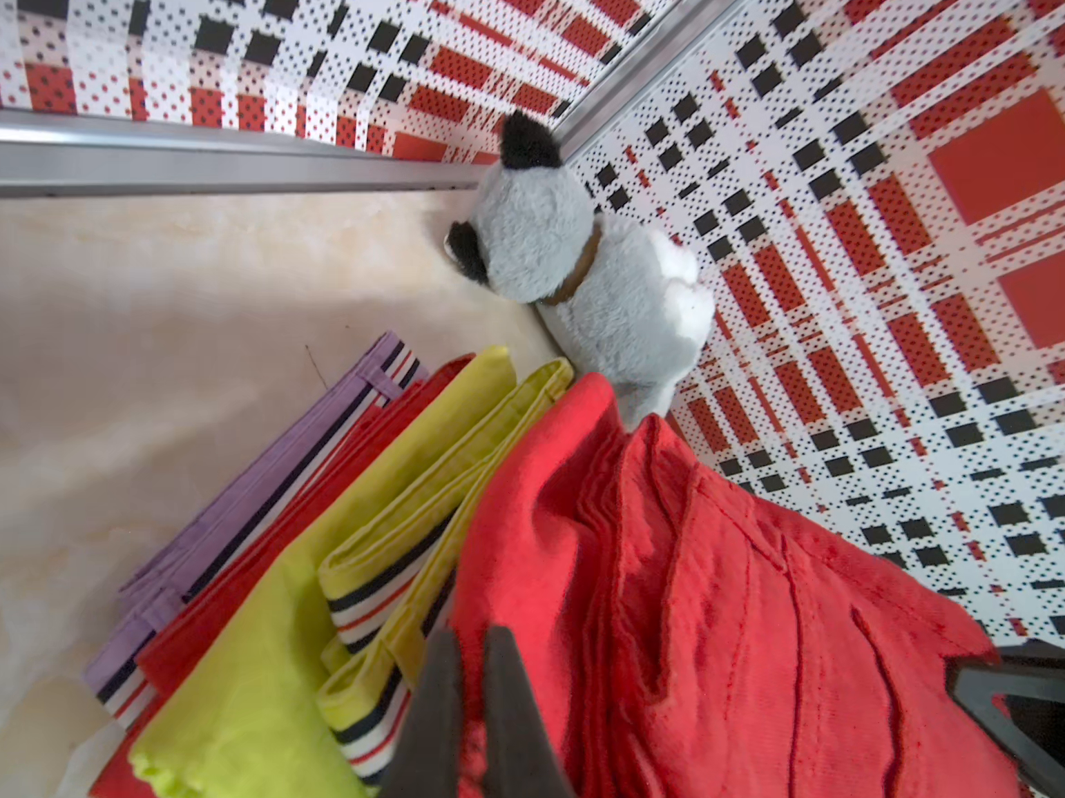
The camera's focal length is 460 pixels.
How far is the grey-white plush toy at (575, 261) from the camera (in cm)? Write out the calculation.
Actual size ≈ 22.9 cm
Endpoints: (485, 177), (691, 369)
Apparent size = sqrt((691 - 485)^2 + (369 - 177)^2) = 282 px
Depth = focal length * actual size / apparent size = 460 * 22.9 / 282 = 37.4 cm
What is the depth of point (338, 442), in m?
0.26
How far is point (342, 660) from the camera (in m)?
0.16
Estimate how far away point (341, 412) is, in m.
0.27
